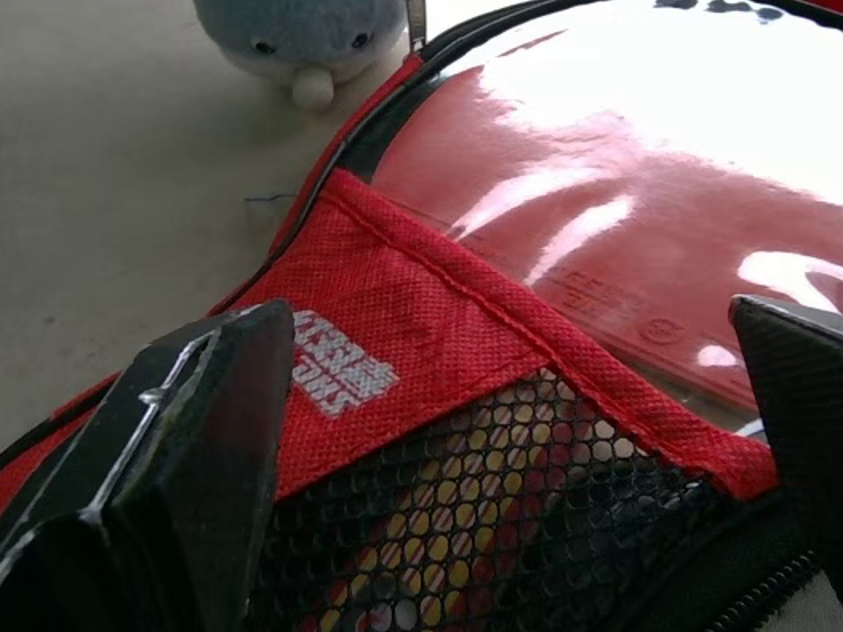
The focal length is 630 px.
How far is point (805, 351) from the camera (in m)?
0.078
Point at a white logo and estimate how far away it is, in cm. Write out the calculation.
Pixel: (335, 368)
Edges: (311, 395), (350, 341)
Apparent size = √((350 − 311)² + (395 − 341)²) = 67 px
Physical size ≈ 1.3 cm
Distance from the camera = focal length × physical size ÷ apparent size = 630 × 1.3 ÷ 67 = 12.2 cm
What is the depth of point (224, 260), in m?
0.172
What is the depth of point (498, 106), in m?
0.175
